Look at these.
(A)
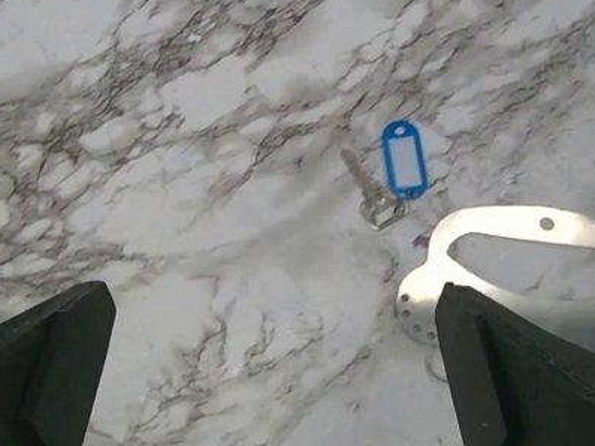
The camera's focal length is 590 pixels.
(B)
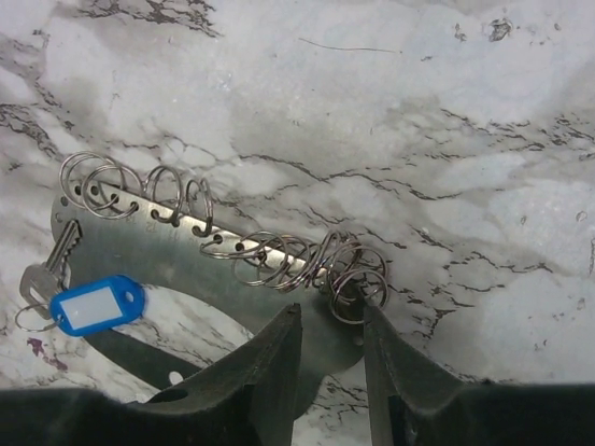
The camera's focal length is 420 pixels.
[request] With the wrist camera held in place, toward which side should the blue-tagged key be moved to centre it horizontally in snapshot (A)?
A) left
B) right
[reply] A)
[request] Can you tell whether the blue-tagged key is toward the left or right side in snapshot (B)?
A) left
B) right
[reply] A)
